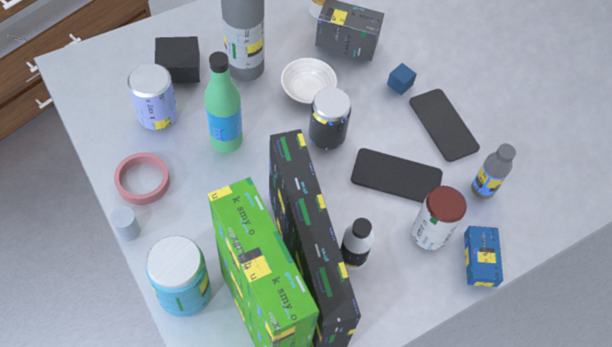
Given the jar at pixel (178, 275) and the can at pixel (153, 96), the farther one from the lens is the can.
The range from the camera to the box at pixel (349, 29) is 1220 mm.
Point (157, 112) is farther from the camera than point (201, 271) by 209 mm.
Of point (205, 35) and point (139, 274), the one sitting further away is point (205, 35).
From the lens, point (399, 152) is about 1177 mm away.
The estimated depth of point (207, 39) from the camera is 1284 mm.
